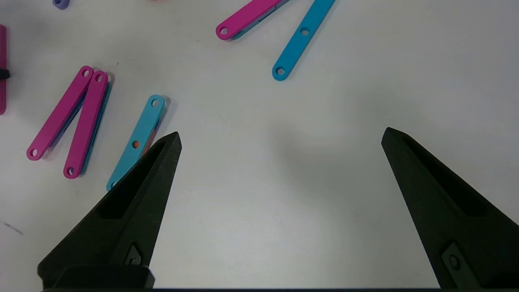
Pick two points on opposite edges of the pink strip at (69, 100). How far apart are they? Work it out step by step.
True size ≈ 12.8 cm
Opposite edges: (31, 160), (91, 68)
Size in the image = √((91 − 31)² + (160 − 68)²) = 110 px
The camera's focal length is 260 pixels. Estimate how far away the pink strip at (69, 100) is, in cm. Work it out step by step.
Distance = focal length × true size ÷ size in the image = 260 × 12.8 ÷ 110 = 30.3 cm
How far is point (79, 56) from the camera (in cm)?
33.1
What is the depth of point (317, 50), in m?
0.281
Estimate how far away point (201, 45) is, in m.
0.305
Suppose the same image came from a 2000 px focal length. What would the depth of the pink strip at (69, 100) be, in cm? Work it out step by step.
Distance = focal length × true size ÷ size in the image = 2000 × 12.8 ÷ 110 = 232.7 cm
